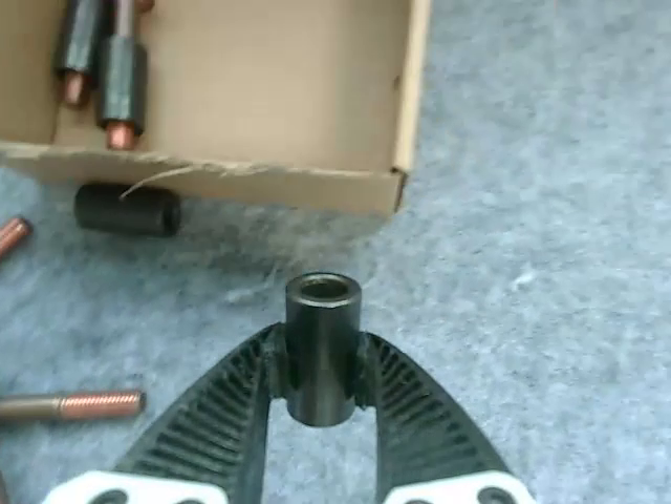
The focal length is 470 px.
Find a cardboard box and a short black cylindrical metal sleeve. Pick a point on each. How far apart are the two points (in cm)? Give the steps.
Cardboard box: at (285, 102), depth ~ 20.2 cm
Short black cylindrical metal sleeve: at (322, 335), depth ~ 11.1 cm
Difference in the image plane ~ 8.6 cm
Depth difference = 20.2 - 11.1 = 9.1 cm
Total distance = sqrt(difference in the image plane**2 + depth difference**2) = sqrt(8.6**2 + 9.1**2) = 12.5 cm
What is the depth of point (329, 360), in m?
0.113
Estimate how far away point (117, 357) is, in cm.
18.8
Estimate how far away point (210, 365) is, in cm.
18.6
